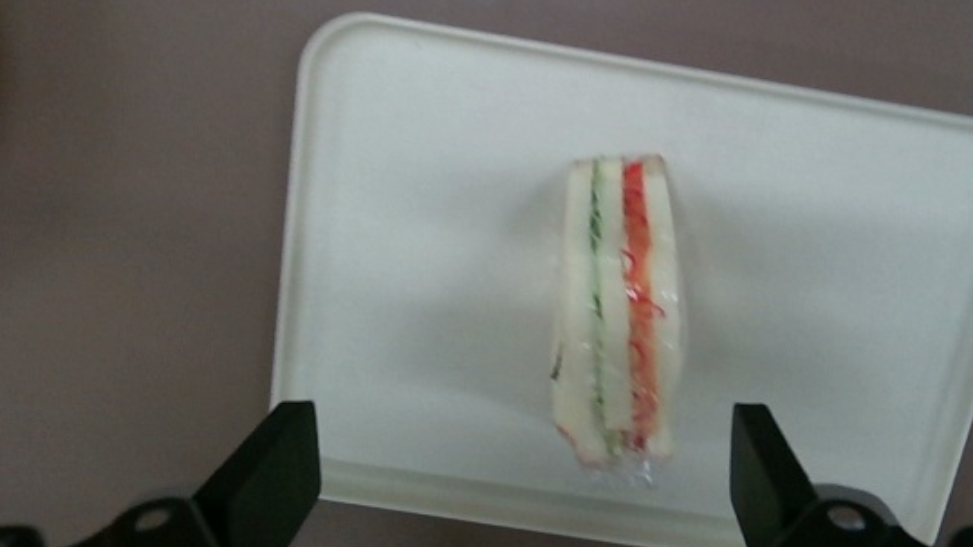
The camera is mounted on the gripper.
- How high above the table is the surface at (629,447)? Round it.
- 8 cm
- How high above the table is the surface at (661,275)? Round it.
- 5 cm
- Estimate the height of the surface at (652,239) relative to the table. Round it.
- 4 cm
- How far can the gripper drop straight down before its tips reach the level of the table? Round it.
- 21 cm
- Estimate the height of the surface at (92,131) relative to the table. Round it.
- 0 cm
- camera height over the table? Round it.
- 36 cm
